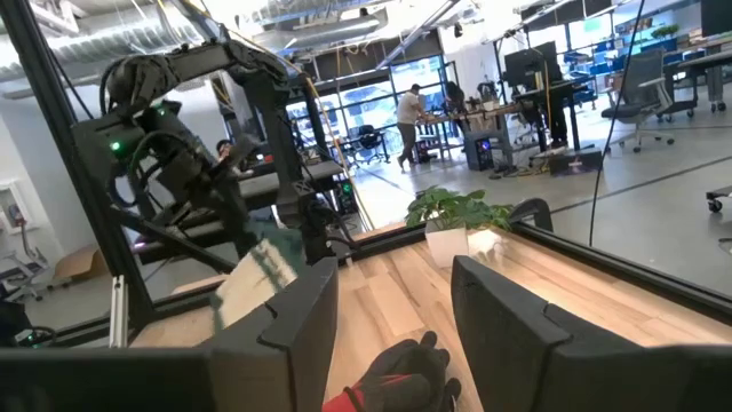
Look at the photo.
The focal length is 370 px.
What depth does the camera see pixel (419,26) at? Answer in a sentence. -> It's 5.35 meters away.
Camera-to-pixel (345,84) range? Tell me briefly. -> Looks like 5.55 meters.
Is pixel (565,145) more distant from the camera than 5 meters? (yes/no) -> no
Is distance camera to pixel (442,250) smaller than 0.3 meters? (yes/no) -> no
